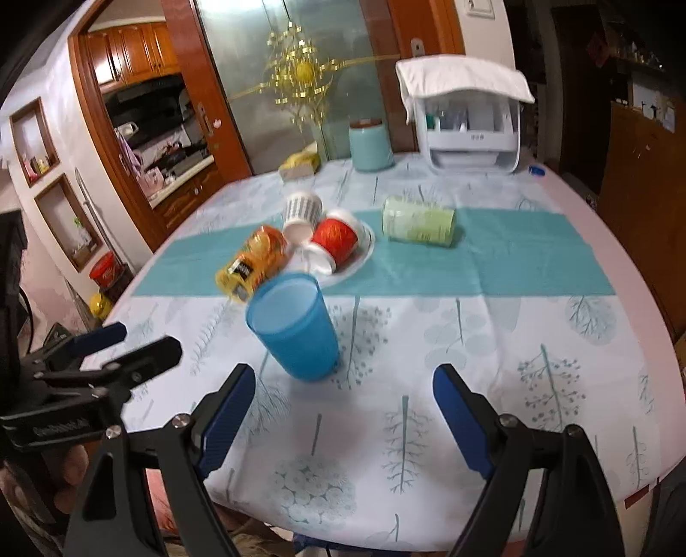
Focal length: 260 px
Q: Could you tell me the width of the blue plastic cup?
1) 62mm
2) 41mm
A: 1
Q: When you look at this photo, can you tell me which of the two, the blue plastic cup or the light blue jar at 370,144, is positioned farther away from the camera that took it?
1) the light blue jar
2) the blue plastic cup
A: 1
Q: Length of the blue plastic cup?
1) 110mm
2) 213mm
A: 1
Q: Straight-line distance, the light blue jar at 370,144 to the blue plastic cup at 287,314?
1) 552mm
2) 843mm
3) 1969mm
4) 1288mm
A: 1
